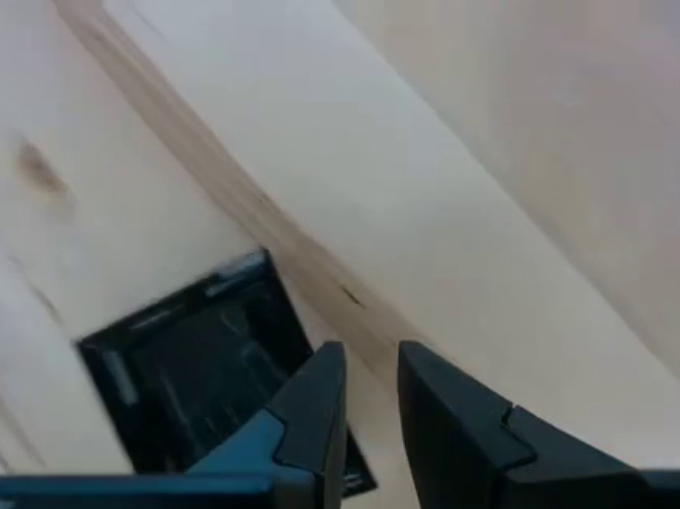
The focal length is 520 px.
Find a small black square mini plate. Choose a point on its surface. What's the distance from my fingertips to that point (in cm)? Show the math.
Where the fingertips would meet: at (384, 369), depth: about 10.9 cm
Small black square mini plate: at (185, 389), depth: about 13.6 cm
Ahead = object depth - fingertip depth = 13.6 - 10.9 = 2.7 cm
Right of the fingertips: about -5.0 cm
Down from the fingertips: about 1.0 cm
Distance = sqrt(ahead^2 + right^2 + down^2) = sqrt(2.7^2 + (-5.0)^2 + 1.0^2) = 5.8 cm
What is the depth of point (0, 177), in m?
0.16
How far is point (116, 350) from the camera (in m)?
0.14
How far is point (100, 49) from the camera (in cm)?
14.3
